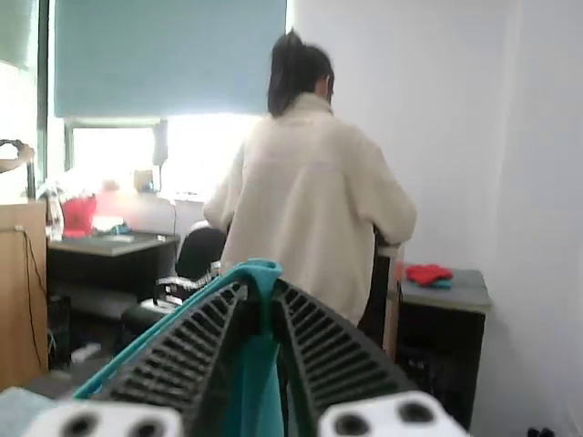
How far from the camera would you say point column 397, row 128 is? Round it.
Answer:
About 1.9 m from the camera.
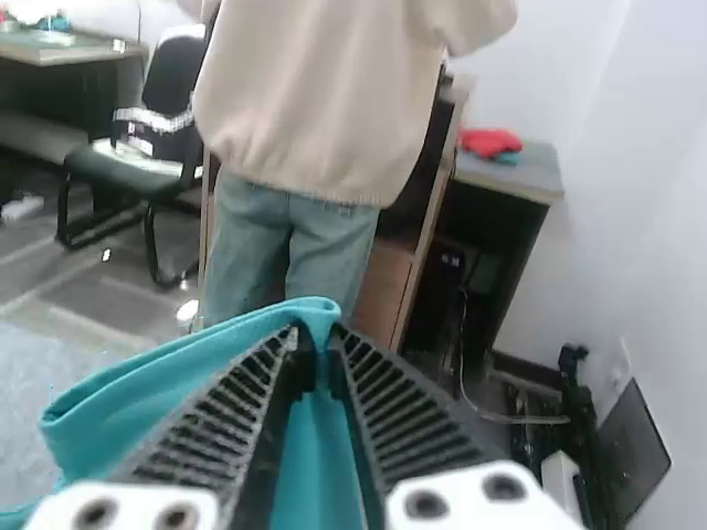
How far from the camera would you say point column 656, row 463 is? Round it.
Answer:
About 1.1 m from the camera.
